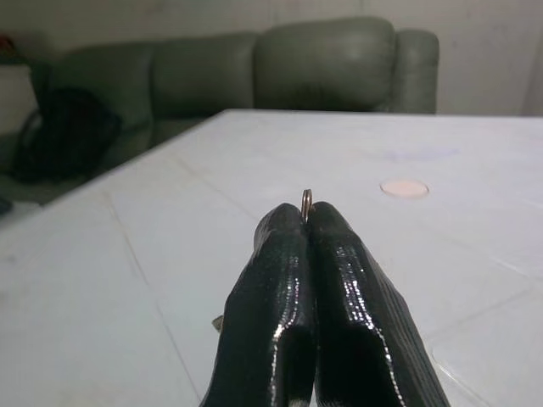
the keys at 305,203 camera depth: 10.4 cm
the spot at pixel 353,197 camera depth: 36.1 cm
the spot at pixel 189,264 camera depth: 27.0 cm
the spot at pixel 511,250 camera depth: 26.2 cm
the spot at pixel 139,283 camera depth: 25.2 cm
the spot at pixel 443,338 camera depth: 19.1 cm
